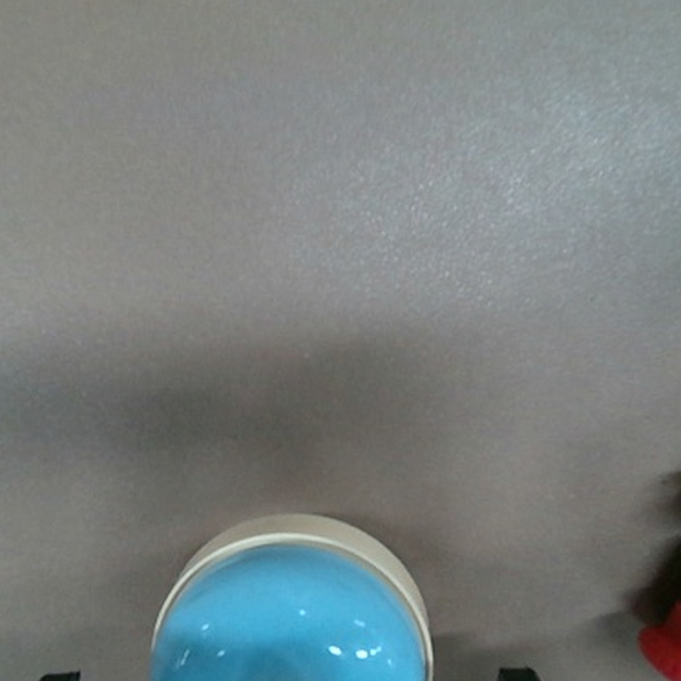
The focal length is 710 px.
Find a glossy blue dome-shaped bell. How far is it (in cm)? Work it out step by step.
Location: (293, 656)
Edges: (152, 669), (431, 669)
Span in pixels = 431 - 152 = 279 px
Physical span ≈ 5.5 cm
Distance from the camera = focal length * physical span / span in pixels = 710 * 5.5 / 279 = 14.0 cm
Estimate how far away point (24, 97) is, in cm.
14.6
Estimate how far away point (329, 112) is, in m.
0.144
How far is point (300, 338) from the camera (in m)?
0.153
